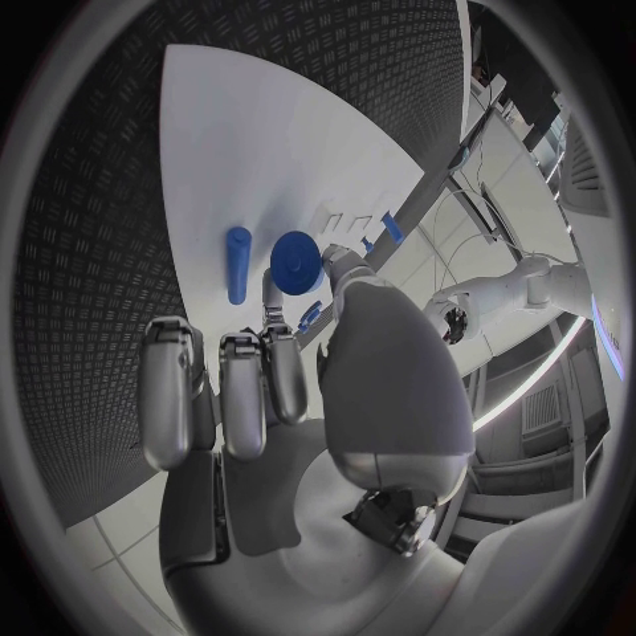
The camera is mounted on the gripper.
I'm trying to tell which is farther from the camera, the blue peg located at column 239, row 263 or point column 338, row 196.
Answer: point column 338, row 196
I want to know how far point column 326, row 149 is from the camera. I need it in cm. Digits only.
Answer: 9.6
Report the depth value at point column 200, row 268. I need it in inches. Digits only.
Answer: 3.6
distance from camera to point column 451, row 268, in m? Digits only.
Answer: 1.300
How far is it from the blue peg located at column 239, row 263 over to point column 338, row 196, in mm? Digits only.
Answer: 106
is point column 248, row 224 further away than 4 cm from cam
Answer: yes
